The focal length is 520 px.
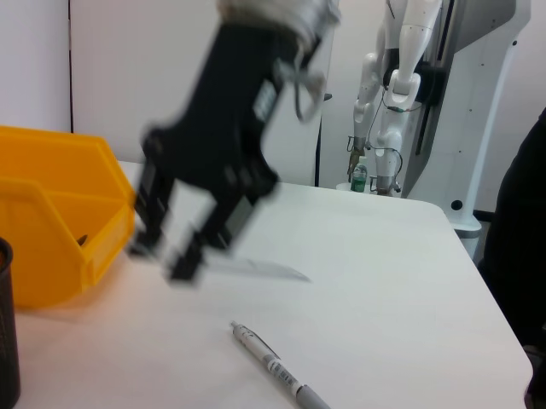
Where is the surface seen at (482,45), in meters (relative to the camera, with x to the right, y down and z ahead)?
(0.749, -0.563, 1.828)

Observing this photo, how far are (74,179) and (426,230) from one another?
44.5 cm

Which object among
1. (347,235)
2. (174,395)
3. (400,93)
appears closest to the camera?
(174,395)

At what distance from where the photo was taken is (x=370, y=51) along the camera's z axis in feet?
8.24

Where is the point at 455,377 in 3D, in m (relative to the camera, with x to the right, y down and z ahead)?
(0.149, 0.136, 0.416)

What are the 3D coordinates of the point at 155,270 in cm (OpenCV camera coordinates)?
(-11.1, 6.4, 52.0)

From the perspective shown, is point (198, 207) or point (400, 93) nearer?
point (198, 207)

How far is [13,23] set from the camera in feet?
2.13

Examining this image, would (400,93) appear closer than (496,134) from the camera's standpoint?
Yes

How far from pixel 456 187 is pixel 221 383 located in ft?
6.05

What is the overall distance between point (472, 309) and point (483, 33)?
5.148ft

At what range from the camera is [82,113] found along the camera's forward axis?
2.755ft

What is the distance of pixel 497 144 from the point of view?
2.70 m

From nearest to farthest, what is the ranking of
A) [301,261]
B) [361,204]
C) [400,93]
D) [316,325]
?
[316,325]
[301,261]
[361,204]
[400,93]

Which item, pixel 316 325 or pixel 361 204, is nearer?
pixel 316 325

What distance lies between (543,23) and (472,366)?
2.54 metres

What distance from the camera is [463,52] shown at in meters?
1.84

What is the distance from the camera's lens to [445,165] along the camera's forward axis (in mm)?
2014

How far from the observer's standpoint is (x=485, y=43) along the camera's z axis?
1.82 m

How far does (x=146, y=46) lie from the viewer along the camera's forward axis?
788 mm

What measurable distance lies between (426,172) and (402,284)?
5.173 ft

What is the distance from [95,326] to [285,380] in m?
0.16

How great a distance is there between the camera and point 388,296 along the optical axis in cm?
52.3
